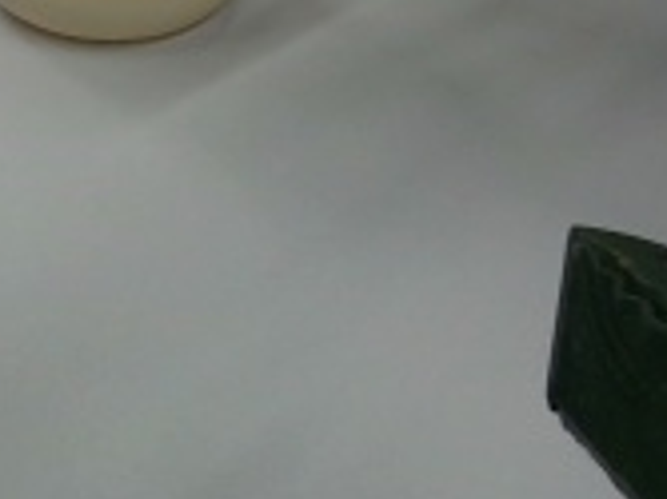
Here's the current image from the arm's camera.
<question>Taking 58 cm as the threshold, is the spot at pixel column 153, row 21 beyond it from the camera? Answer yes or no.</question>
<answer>No.</answer>
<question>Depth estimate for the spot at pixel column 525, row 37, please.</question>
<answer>It's about 34.7 cm away.</answer>
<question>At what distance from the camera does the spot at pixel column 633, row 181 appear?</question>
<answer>Roughly 29.6 cm.</answer>
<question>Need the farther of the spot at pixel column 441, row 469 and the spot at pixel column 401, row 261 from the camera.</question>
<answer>Probably the spot at pixel column 401, row 261.</answer>
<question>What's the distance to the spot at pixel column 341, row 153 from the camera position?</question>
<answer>About 28.3 cm.</answer>
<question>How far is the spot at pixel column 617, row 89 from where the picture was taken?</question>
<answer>It's about 33.1 cm away.</answer>
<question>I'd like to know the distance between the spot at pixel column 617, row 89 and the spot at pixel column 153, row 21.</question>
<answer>It's about 16.9 cm.</answer>
